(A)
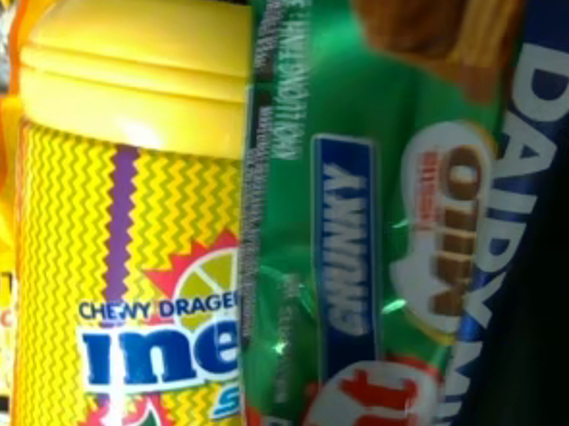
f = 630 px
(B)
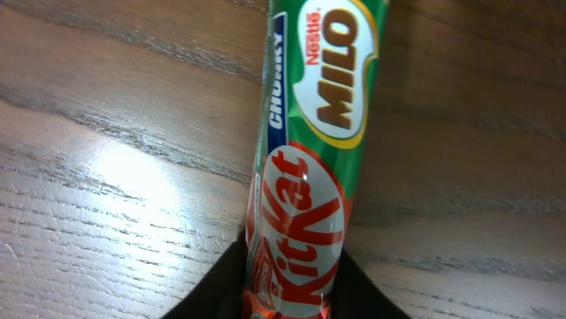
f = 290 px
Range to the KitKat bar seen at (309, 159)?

I'd say 6.2 cm.

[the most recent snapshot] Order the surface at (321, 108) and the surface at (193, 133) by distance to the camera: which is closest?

It's the surface at (321, 108).

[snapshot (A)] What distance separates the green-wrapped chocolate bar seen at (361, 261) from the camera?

It's roughly 7.5 cm from the lens.

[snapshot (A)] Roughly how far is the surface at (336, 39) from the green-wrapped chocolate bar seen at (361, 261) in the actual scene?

The distance is about 2.6 cm.

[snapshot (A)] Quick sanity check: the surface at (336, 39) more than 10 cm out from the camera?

no

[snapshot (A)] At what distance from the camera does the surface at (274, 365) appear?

I'd say 7.9 cm.

